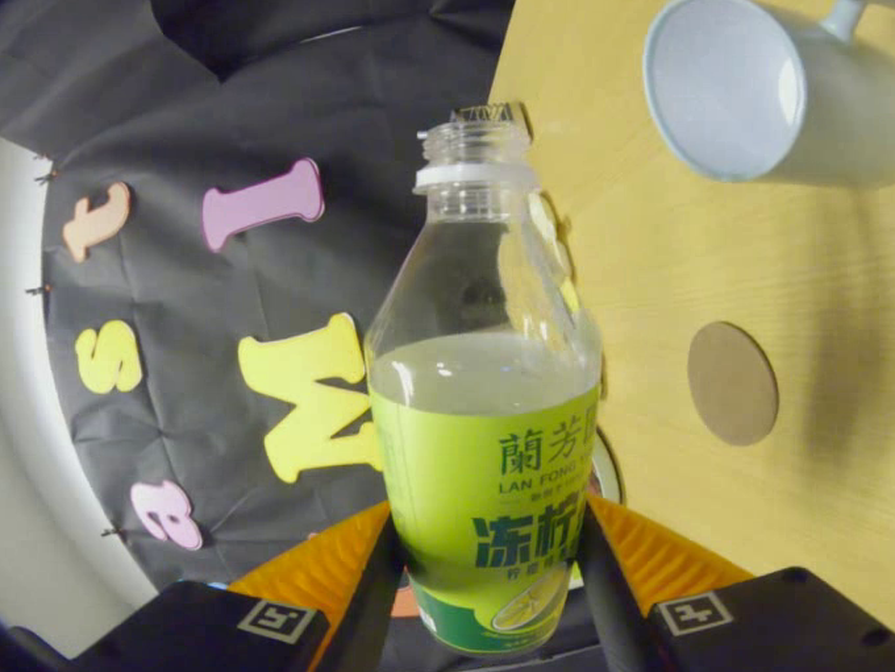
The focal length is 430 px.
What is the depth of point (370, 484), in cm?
78.8
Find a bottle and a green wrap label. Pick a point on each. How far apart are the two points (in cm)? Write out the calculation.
Bottle: at (482, 349), depth ~ 8.7 cm
Green wrap label: at (487, 475), depth ~ 8.6 cm
Gap across the image ~ 3.1 cm
Depth gap = 8.7 - 8.6 = 0.1 cm
Total distance = sqrt(gap across the image**2 + depth gap**2) = sqrt(3.1**2 + 0.1**2) = 3.1 cm
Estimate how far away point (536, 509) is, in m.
0.091
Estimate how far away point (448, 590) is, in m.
0.100
